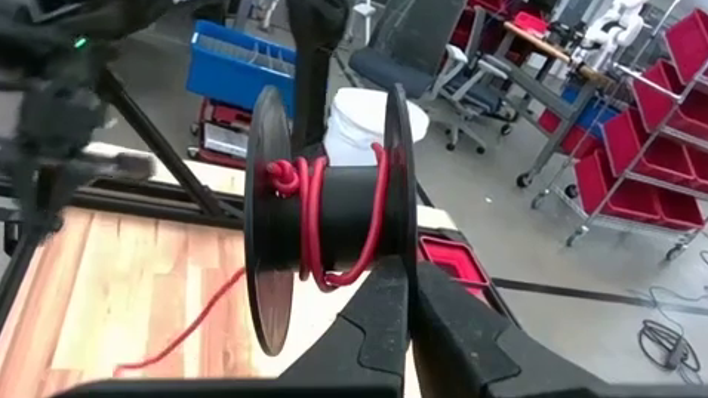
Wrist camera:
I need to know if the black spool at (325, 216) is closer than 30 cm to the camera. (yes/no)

yes

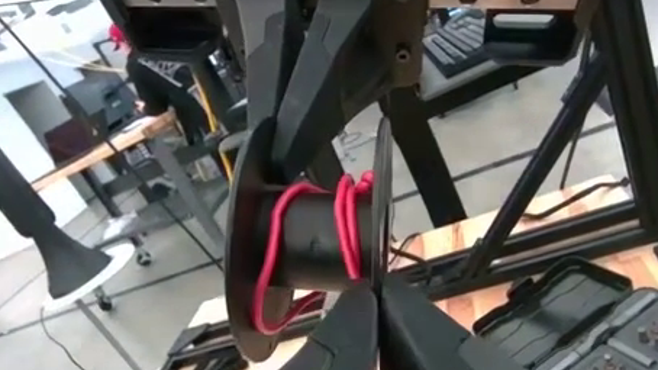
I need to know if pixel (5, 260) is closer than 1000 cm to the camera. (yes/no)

yes

